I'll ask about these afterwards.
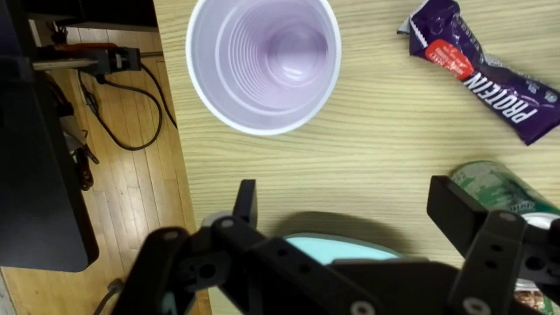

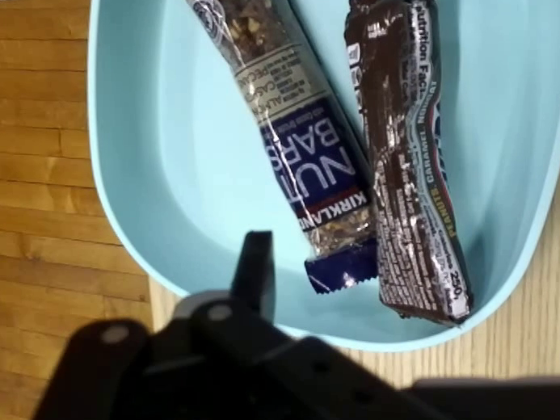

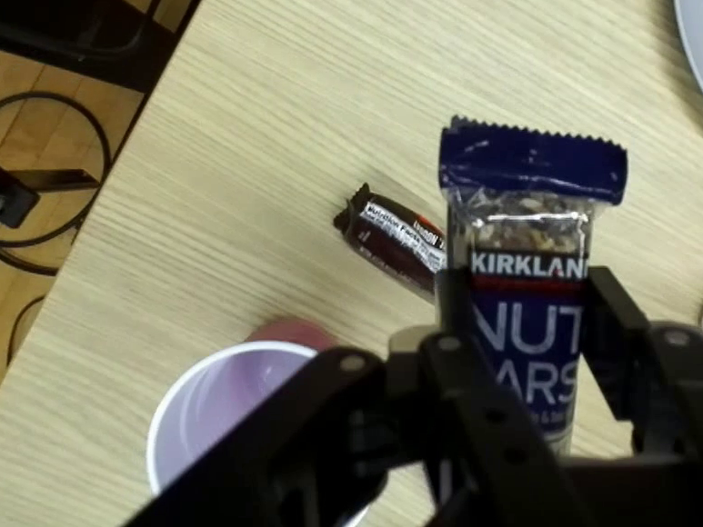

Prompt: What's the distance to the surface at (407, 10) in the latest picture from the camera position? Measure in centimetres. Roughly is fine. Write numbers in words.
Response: Thirty-six centimetres

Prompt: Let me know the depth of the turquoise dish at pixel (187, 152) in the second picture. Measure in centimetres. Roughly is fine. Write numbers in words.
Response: Twenty-eight centimetres

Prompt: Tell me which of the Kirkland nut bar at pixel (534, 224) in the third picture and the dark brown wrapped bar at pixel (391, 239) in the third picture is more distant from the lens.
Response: The dark brown wrapped bar

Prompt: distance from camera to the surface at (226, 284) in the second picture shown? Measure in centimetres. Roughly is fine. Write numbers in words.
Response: Twenty-seven centimetres

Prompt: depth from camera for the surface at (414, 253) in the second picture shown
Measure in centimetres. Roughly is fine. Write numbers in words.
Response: Twenty centimetres

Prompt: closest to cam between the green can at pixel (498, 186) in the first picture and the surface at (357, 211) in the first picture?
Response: The green can at pixel (498, 186) in the first picture

